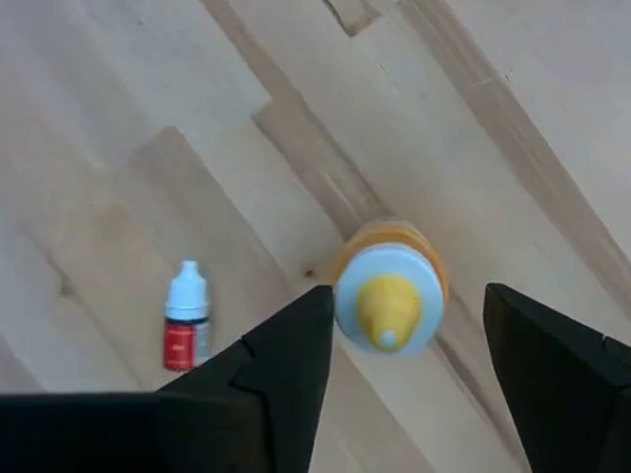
If you guide a person facing the camera toward the white cap at pixel x=188, y=287 by clock directions, with 12 straight ahead, is it closer to 3 o'clock or 9 o'clock?
3 o'clock.

Sweeping the yellow cap at pixel x=389, y=297 farther from the white cap at pixel x=188, y=287: fingers go on which side of the yellow cap at pixel x=389, y=297, left or right, in the camera view?
Left.

